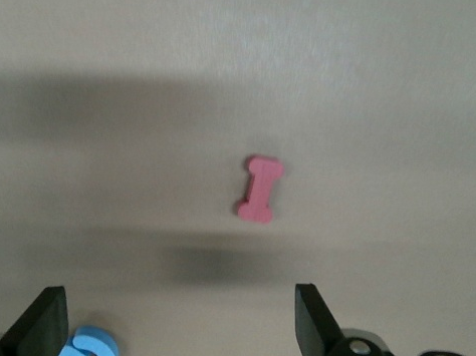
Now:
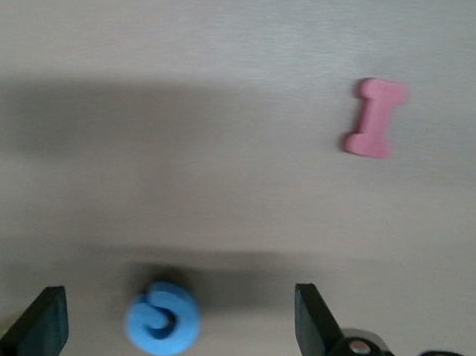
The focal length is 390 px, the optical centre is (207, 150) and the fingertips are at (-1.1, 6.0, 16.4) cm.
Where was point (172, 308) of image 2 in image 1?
[93, 350]
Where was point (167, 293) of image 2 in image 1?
[89, 337]
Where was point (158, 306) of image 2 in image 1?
[81, 348]
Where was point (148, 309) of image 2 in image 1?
[73, 351]
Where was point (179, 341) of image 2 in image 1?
out of view
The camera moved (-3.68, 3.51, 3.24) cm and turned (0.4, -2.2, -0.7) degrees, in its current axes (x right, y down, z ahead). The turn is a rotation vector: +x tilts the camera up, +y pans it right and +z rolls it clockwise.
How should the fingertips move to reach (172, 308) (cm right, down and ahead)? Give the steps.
Same point in image 1: (93, 350)
Lens distortion: small
Corrected for the turn = (93, 350) rotated by (-0.4, 2.2, 0.7) degrees = (106, 350)
Disparity in x = 106 - 172 = -66 px
Pixels from centre = 106 - 207 = -101 px
Depth = (focal length × move right - pixels from centre × move ahead) / disparity = (390 × (-3.68) - (-101) × 3.24) / (-66) = (-1435.2 - (-327.24)) / (-66) = -1107.96 / (-66) = 16.8 cm
Right of the camera = (x - centre x) × depth / focal length = (172 - 207) × 16.8 / 390 = -1.5 cm
Down from the camera = (y - centre y) × depth / focal length = (308 - 150) × 16.8 / 390 = 6.8 cm
From the fingertips = (right, down, depth) - fingertips = (-1.5, 6.8, 16.8) - (-1.1, 6.0, 16.4) = (-0.4, 0.8, 0.4) cm
Between the fingers? yes
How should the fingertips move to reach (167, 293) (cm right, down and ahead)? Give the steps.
Same point in image 1: (89, 337)
Lens distortion: small
Corrected for the turn = (89, 337) rotated by (-0.4, 2.2, 0.7) degrees = (103, 337)
Disparity in x = 103 - 167 = -64 px
Pixels from centre = 103 - 207 = -104 px
Depth = (focal length × move right - pixels from centre × move ahead) / disparity = (390 × (-3.68) - (-104) × 3.24) / (-64) = (-1435.2 - (-336.96)) / (-64) = -1098.24 / (-64) = 17.2 cm
Right of the camera = (x - centre x) × depth / focal length = (167 - 207) × 17.2 / 390 = -1.8 cm
Down from the camera = (y - centre y) × depth / focal length = (293 - 150) × 17.2 / 390 = 6.3 cm
From the fingertips = (right, down, depth) - fingertips = (-1.8, 6.3, 17.2) - (-1.1, 6.0, 16.4) = (-0.7, 0.3, 0.8) cm
Between the fingers? maybe
